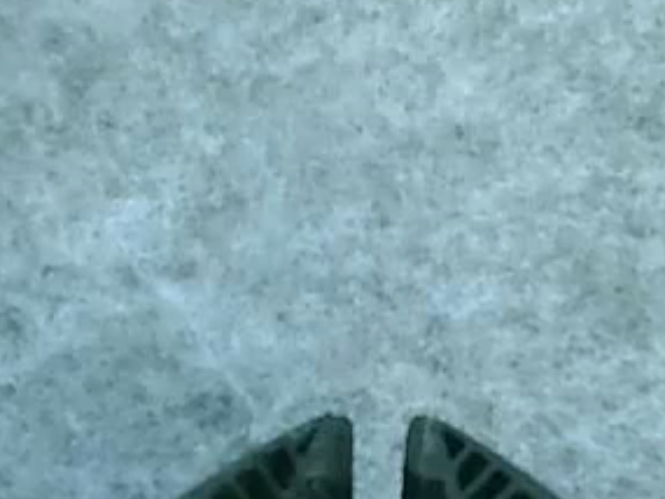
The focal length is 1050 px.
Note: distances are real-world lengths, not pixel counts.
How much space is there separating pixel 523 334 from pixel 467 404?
0.043 ft

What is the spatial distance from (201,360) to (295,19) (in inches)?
2.12

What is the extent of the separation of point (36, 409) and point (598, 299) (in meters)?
0.080

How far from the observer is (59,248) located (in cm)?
15.3

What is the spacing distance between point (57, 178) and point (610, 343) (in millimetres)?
83

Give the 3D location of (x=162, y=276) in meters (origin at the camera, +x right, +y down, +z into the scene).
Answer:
(-0.024, 0.004, 0.151)

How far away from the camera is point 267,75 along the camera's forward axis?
6.27 inches

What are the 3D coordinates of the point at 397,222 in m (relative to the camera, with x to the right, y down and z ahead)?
(0.010, -0.004, 0.153)

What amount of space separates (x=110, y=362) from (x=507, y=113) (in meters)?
0.068

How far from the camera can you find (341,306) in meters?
0.150

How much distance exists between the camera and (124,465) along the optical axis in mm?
144

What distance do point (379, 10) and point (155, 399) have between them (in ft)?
0.221

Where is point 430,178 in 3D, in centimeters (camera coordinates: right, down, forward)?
(1.4, -1.1, 15.5)

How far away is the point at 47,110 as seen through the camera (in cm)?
15.8

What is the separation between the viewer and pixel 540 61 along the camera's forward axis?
0.160 meters

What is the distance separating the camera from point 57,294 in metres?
0.151

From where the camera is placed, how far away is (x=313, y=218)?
15.3 cm

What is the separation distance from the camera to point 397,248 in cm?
15.2
